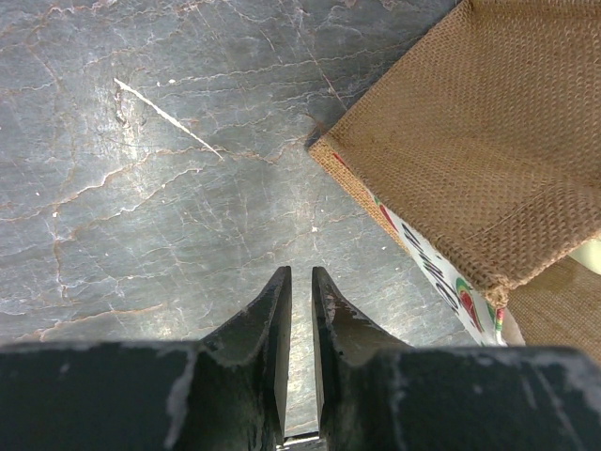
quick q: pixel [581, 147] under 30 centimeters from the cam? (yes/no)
Yes
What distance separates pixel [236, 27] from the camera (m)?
It's about 0.19 meters away.
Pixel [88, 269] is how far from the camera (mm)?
Somewhere near 231 millimeters.
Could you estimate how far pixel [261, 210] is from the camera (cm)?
It's roughly 24 centimeters from the lens.
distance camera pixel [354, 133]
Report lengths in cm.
21 centimeters, roughly.
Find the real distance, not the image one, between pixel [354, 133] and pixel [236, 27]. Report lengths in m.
Roughly 0.09 meters in a straight line.
